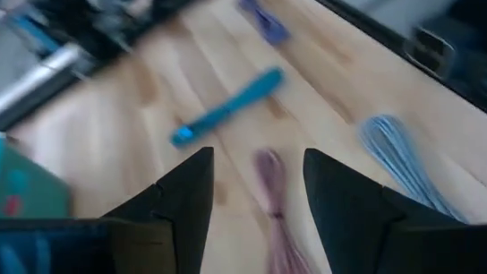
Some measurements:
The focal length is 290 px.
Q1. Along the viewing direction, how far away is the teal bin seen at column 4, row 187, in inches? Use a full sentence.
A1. In this image, the depth of the teal bin is roughly 12.4 inches.

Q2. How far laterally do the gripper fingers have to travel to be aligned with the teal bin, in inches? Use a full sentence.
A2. Taken left-right from the claw, the teal bin is located 10.5 inches to the left.

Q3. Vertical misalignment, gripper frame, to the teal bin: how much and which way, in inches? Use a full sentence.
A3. The vertical component of the teal bin's offset from the gripper axis, in the wrist image, is 5.0 inches down.

